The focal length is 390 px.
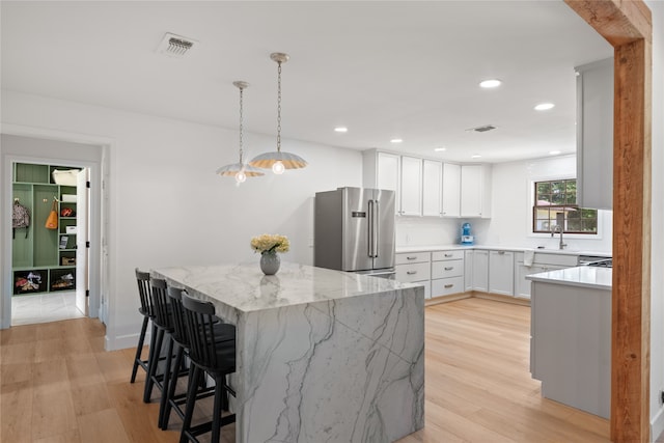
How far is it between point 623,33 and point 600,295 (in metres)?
1.57

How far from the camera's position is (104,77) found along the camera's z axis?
3070 millimetres

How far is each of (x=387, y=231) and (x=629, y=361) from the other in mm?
3374

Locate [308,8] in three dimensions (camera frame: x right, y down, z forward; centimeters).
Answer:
(-12, -112, 206)

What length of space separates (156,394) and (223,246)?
1972 millimetres

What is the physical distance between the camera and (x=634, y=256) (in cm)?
210

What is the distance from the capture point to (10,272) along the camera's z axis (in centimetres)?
446

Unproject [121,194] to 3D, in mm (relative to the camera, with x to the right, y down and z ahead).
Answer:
(-2133, -274, 3963)

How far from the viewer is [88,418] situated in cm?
252

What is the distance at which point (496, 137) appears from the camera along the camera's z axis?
4.97 m

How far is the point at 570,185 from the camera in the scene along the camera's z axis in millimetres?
6129

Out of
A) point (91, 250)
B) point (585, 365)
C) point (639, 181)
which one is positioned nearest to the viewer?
point (639, 181)

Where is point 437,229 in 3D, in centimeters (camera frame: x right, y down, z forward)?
(192, 15, 713)

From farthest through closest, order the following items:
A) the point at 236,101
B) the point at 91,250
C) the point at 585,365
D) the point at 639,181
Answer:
the point at 91,250, the point at 236,101, the point at 585,365, the point at 639,181

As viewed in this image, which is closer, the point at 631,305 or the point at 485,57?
the point at 631,305

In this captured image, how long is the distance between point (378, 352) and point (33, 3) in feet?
8.65

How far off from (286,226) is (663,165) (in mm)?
3803

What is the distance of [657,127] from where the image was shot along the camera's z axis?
2.28 m

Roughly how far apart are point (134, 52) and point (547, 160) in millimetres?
6060

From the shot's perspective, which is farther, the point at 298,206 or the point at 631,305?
the point at 298,206

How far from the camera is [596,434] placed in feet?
7.77

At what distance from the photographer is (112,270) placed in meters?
3.93

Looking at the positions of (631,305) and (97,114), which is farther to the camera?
(97,114)
